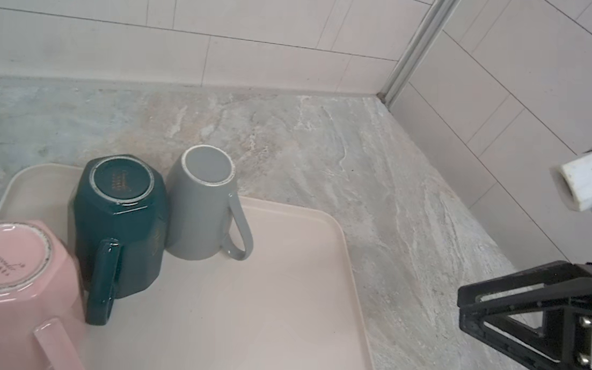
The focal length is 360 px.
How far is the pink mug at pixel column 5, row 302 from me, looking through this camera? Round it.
Around 21 centimeters.
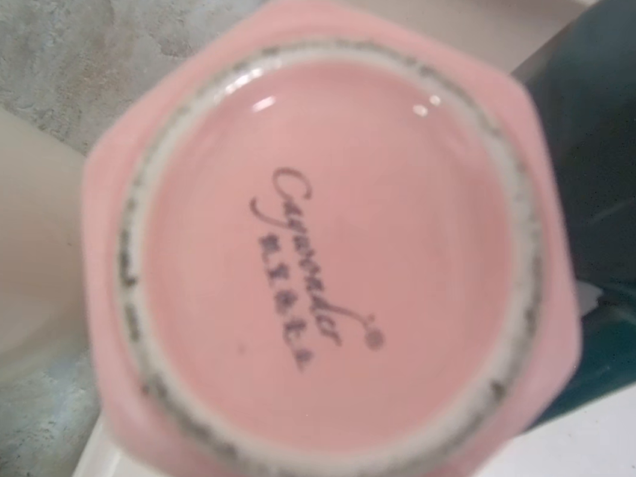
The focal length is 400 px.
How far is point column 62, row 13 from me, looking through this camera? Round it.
Around 17 centimeters.
